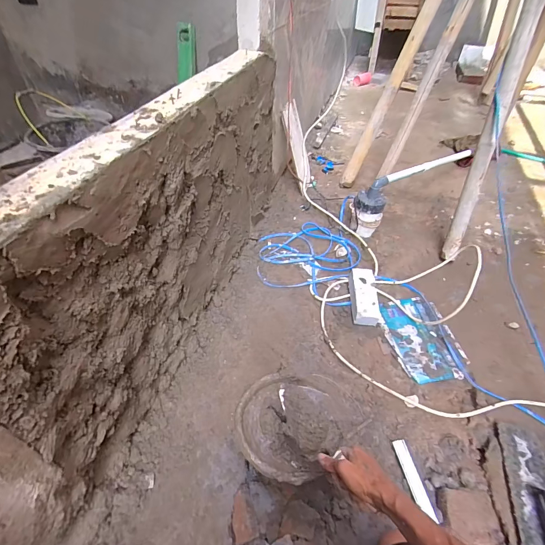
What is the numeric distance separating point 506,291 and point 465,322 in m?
0.186

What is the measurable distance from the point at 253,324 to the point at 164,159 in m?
0.601

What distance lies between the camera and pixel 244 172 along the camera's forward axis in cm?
113.7

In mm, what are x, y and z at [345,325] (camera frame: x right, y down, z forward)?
(248, 182, 1126)

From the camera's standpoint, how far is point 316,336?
42.36 inches

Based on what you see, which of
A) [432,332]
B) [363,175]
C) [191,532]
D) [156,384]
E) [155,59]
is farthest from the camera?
[363,175]

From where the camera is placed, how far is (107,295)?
2.000ft

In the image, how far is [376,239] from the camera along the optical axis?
142.9 cm

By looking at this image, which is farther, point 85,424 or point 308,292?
point 308,292

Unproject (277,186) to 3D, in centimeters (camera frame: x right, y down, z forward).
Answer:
(2.4, -43.4, 166.9)

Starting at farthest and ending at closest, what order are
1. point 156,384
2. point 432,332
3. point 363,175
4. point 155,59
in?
1. point 363,175
2. point 155,59
3. point 432,332
4. point 156,384

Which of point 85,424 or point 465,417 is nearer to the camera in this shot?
point 85,424

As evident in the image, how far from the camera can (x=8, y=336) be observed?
0.411 m

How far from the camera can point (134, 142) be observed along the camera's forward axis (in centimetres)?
57.6

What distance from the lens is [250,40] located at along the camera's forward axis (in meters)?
1.063

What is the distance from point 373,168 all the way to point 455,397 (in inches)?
53.57

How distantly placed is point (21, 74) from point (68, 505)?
181.6 centimetres

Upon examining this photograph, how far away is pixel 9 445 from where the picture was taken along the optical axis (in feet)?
1.457

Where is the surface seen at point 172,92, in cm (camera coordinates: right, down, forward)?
(-22.2, -39.9, 73.0)

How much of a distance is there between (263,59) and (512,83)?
80.9cm

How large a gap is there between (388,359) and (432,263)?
0.494 m

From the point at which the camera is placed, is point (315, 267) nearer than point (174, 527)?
No

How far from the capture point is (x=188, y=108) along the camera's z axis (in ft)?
2.318
